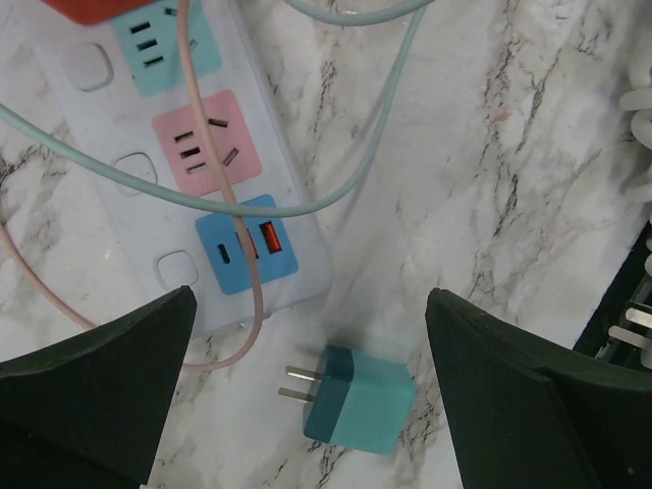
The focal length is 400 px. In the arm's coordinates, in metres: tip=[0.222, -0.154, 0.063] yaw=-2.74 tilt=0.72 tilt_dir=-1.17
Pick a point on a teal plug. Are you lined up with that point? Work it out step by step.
Teal plug: pixel (361, 397)
Spot straight below the gripper: (313, 288)
Error right in the image ≈ 0.021 m
Error up in the image ≈ -0.053 m
Image right, in the arm's axes = (cos(yaw), sin(yaw)) = (cos(-2.74), sin(-2.74)) = (-0.920, -0.391)
Image up, in the arm's axes = (-sin(yaw), cos(yaw)) = (0.391, -0.920)
Move = error right × image right + error up × image up = 0.021 × (-0.920, -0.391) + (-0.053) × (0.391, -0.920) = (-0.040, 0.041) m
Goal = tip + move = (0.222, -0.154) + (-0.040, 0.041) = (0.182, -0.113) m
Length of the move = √((-0.040)² + 0.041²) = 0.057 m
Lined up (within 0.02 m)? 0.057 ≥ 0.02, so no
